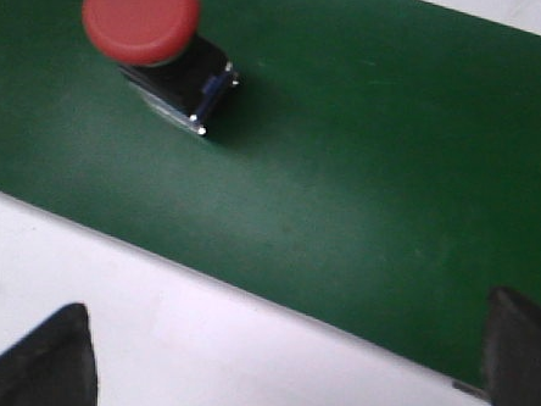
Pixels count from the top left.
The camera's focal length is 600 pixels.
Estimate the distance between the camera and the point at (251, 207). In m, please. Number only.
0.252
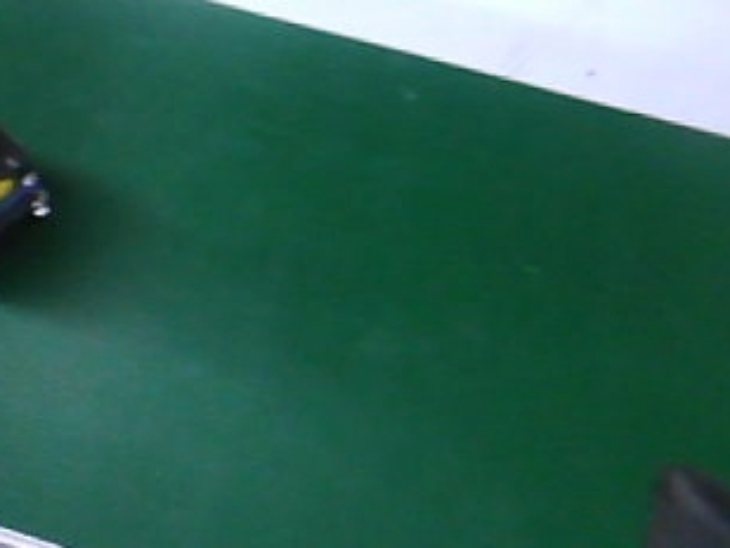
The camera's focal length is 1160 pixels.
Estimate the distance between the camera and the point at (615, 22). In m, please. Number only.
0.402
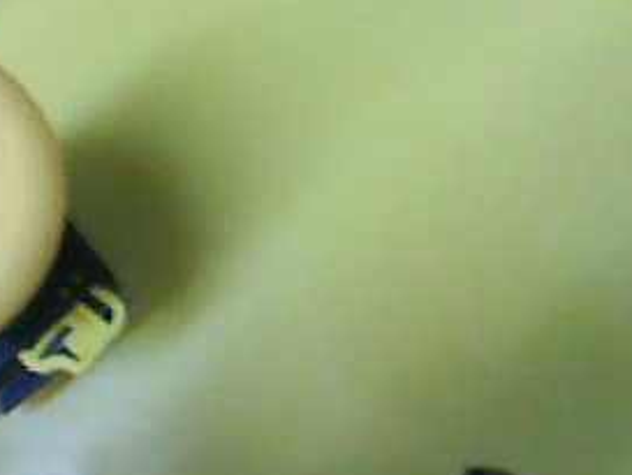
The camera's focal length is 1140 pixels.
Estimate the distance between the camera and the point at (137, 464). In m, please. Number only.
0.193
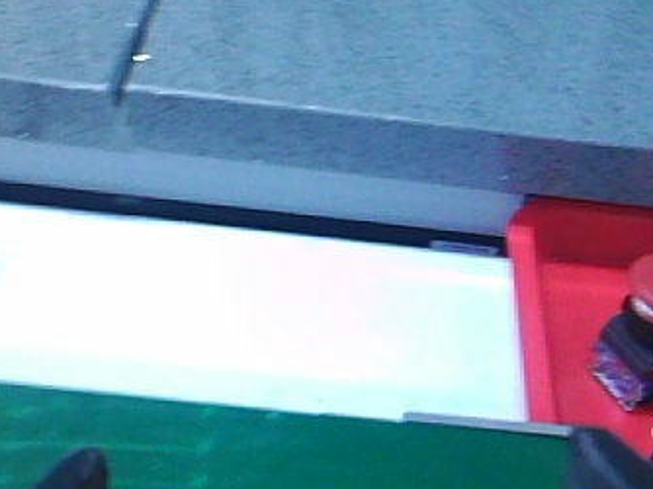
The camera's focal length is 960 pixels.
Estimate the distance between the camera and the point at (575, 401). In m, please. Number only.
0.480
